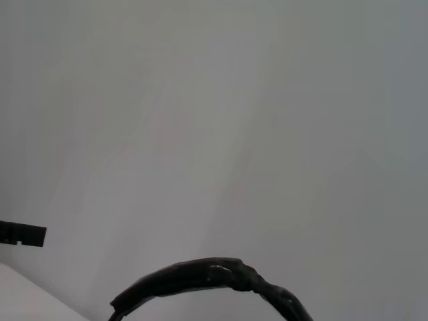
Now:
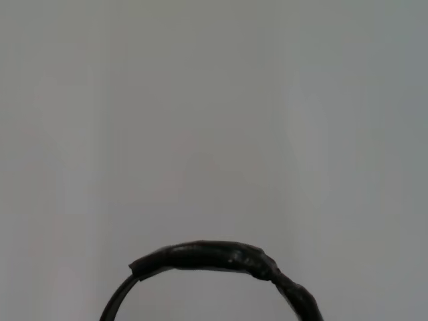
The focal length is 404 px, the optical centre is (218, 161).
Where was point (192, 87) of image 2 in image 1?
[363, 110]
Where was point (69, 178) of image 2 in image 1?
[207, 159]
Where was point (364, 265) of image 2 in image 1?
out of view
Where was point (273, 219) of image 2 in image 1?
[411, 275]
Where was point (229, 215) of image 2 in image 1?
[359, 253]
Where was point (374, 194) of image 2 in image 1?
out of view
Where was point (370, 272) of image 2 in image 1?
out of view
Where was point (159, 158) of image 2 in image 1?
[301, 170]
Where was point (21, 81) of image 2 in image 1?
[194, 57]
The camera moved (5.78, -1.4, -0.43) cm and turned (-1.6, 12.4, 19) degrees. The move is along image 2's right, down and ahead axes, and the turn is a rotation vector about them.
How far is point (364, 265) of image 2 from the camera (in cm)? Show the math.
In image 1: out of view, so can't triangulate
Estimated depth ≈ 37.2 cm
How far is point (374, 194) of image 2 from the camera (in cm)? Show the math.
In image 1: out of view, so can't triangulate
Estimated depth ≈ 36.8 cm
